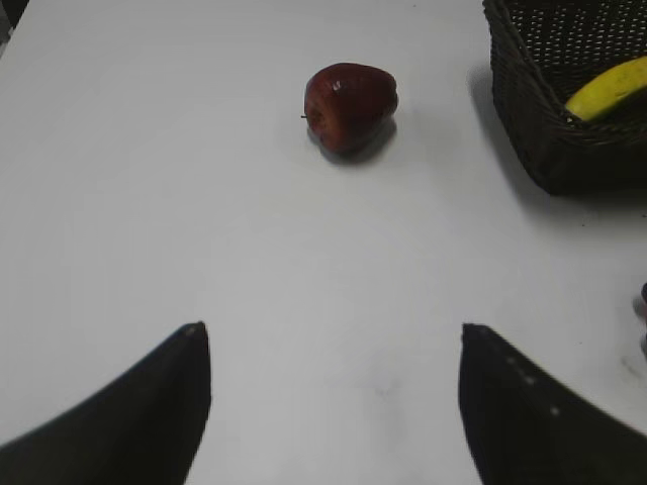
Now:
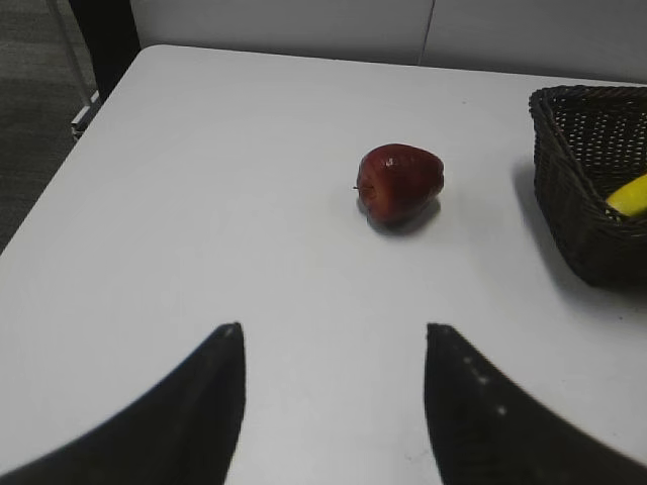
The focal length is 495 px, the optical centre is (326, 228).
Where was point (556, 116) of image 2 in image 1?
[512, 15]
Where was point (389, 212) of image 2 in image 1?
[342, 141]
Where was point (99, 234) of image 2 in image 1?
[26, 198]
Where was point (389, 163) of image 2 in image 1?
[337, 86]
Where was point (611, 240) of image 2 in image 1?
[573, 150]
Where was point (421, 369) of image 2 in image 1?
[388, 303]
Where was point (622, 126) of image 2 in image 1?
[581, 20]
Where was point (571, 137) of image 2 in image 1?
[529, 37]
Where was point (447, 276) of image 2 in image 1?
[408, 202]
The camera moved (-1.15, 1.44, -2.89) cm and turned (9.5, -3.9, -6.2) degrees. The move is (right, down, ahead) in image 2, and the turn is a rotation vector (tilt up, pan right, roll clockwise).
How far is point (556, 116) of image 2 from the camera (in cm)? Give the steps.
Same point in image 1: (512, 15)
Lens distortion: small
Without the rotation = (512, 15) rotated by (-9.5, 3.9, 6.2) degrees = (558, 124)
Parallax in y = 124 - 116 = 8 px, too small to triangulate
Depth ~ 48.6 cm
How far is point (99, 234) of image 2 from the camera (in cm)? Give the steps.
Same point in image 1: (26, 198)
Lens distortion: small
Without the rotation = (26, 198) rotated by (-9.5, 3.9, 6.2) degrees = (71, 250)
Parallax in x = 71 - 99 = -28 px
Pixels from centre = 71 - 326 = -255 px
Depth = (focal length * move right - pixels from centre * move ahead) / parallax = (495 * (-1.15) - (-255) * (-2.89)) / (-28) = (-569.25 - 736.95) / (-28) = -1306.2 / (-28) = 46.6 cm
